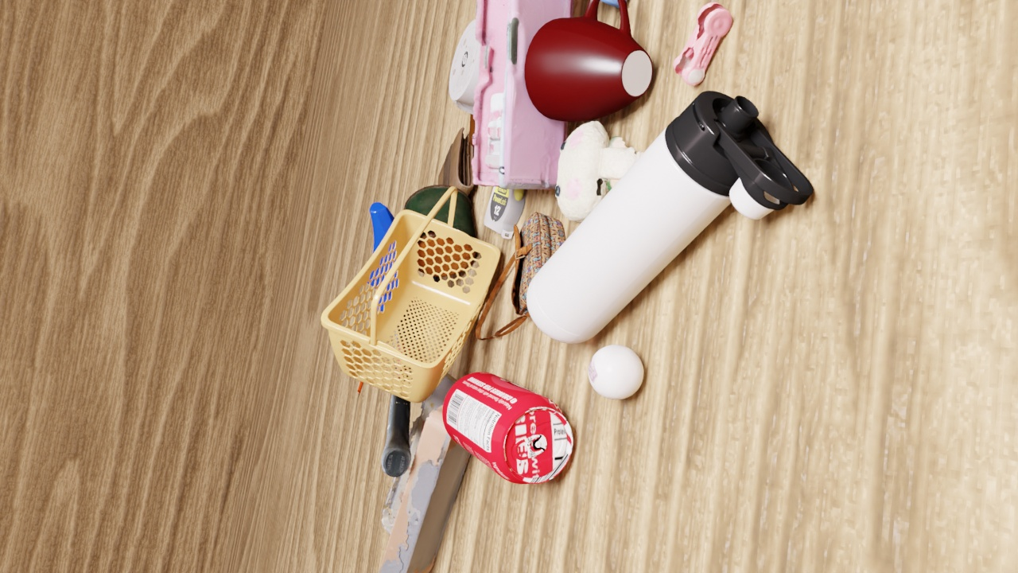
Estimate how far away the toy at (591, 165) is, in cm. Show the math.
Opposite edges: (622, 138), (560, 211)
Actual span across the view ~ 8.1 cm
Span in the image = sqrt((622 - 560)**2 + (211 - 138)**2) = 96 px
Focal length ~ 730 px
Depth = focal length * actual span / span in the image = 730 * 8.1 / 96 = 61.6 cm
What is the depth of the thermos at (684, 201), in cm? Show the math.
Opposite edges: (527, 311), (780, 149)
Actual span across the view ~ 21.0 cm
Span in the image = sqrt((780 - 527)**2 + (311 - 149)**2) = 300 px
Depth = focal length * actual span / span in the image = 730 * 21.0 / 300 = 51.1 cm
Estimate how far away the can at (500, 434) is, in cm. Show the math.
Opposite edges: (452, 384), (564, 468)
Actual span across the view ~ 12.3 cm
Span in the image = sqrt((564 - 452)**2 + (468 - 384)**2) = 140 px
Depth = focal length * actual span / span in the image = 730 * 12.3 / 140 = 64.1 cm
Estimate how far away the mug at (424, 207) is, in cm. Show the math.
Opposite edges: (405, 202), (476, 231)
Actual span across the view ~ 9.5 cm
Span in the image = sqrt((476 - 405)**2 + (231 - 202)**2) = 77 px
Depth = focal length * actual span / span in the image = 730 * 9.5 / 77 = 90.1 cm
